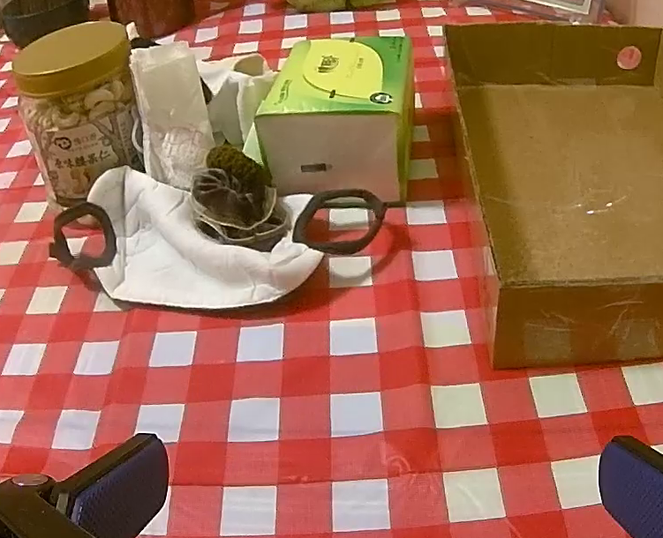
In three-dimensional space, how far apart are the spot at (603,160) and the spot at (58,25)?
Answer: 69.1 centimeters
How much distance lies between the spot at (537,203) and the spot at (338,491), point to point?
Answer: 26.1 centimeters
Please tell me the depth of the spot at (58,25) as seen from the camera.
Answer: 78.3 centimeters
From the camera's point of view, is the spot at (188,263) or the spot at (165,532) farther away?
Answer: The spot at (188,263)
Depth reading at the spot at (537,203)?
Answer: 46.2 centimeters
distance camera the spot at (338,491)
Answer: 31.4 centimeters
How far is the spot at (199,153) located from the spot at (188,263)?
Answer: 9.1 centimeters
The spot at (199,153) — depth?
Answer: 48.2 centimeters
